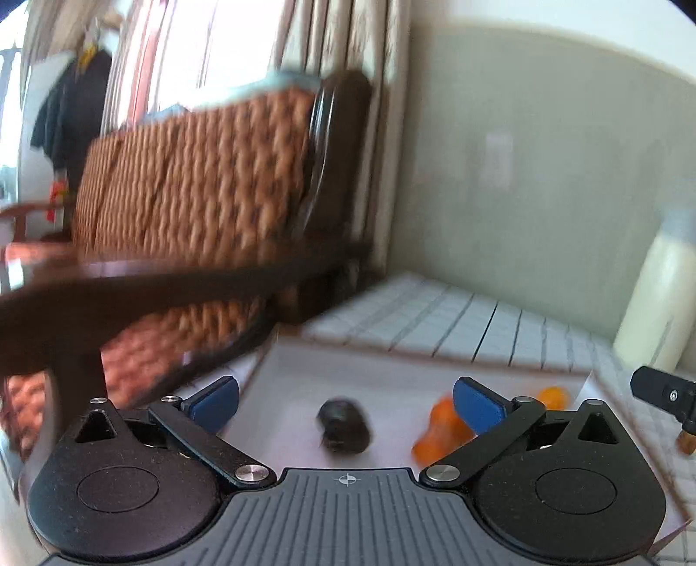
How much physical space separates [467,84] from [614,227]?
14.90 inches

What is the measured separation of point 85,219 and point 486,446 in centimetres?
157.7

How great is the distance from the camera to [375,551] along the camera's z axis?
0.134 feet

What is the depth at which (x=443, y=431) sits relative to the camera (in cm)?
21.2

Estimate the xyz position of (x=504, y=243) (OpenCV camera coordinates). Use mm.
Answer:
(288, -106, 546)

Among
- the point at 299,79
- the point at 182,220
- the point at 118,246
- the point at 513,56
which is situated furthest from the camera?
the point at 118,246

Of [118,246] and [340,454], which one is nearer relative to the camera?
[340,454]

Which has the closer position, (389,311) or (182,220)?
(389,311)

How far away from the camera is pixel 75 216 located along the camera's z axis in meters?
1.144

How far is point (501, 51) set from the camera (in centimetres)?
43.1

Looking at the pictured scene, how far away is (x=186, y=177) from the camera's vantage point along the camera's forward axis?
652mm

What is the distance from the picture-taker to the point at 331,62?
0.534 m

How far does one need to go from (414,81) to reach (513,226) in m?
0.349

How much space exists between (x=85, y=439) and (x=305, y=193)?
1.660ft

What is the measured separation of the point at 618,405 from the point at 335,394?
0.275 meters

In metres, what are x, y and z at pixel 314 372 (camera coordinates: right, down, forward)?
(-0.030, 0.063, 0.283)

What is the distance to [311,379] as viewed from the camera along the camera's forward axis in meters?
0.285

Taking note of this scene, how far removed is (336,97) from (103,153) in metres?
1.220

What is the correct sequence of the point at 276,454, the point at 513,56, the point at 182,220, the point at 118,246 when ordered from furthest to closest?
the point at 118,246, the point at 182,220, the point at 513,56, the point at 276,454

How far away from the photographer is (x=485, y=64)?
1.499 feet

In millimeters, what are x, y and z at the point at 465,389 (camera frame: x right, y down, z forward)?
(49, 37, 126)

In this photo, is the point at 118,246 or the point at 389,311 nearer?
the point at 389,311

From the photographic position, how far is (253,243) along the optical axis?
1.565ft
